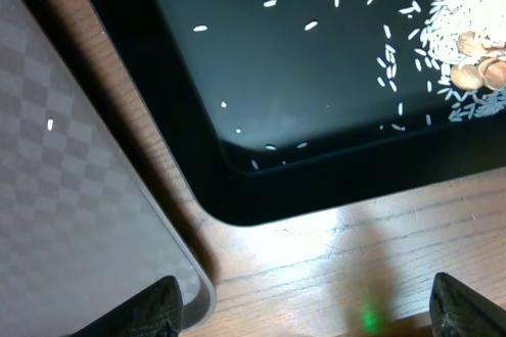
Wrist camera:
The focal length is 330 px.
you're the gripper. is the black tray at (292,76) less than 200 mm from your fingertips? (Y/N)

Y

